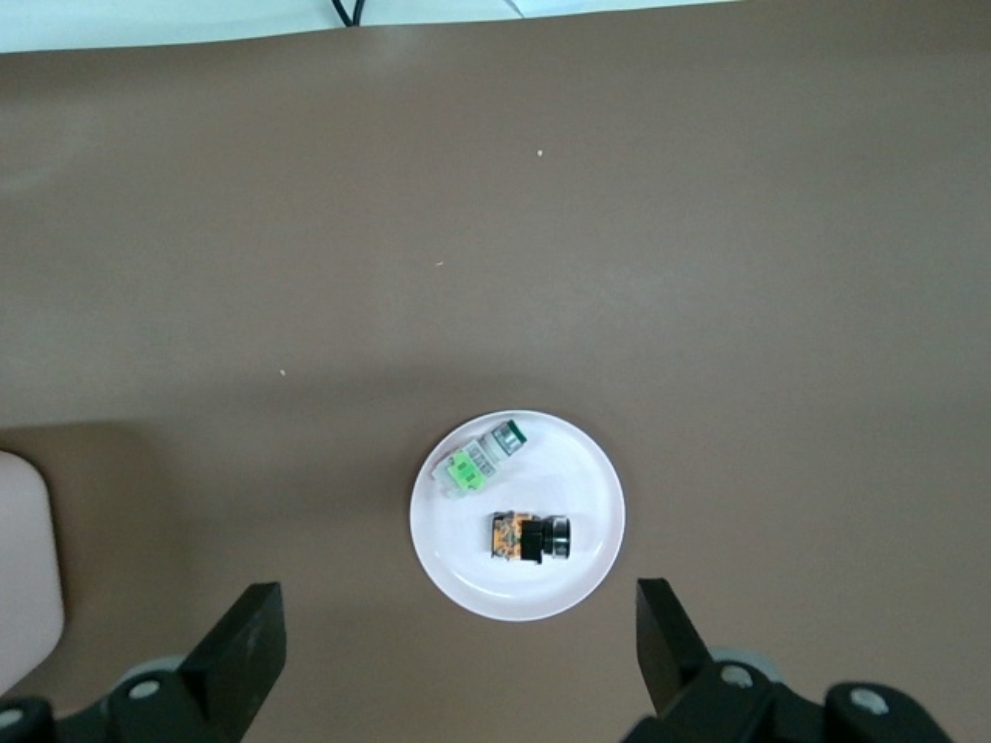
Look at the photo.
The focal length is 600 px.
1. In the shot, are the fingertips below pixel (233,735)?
No.
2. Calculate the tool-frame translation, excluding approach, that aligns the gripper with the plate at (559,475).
Shift 6.7 cm to the right and 7.1 cm down.
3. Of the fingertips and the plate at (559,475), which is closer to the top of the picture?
The plate at (559,475) is nearer the top of the picture than the fingertips.
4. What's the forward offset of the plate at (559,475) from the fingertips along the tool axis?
It's 35.4 cm.
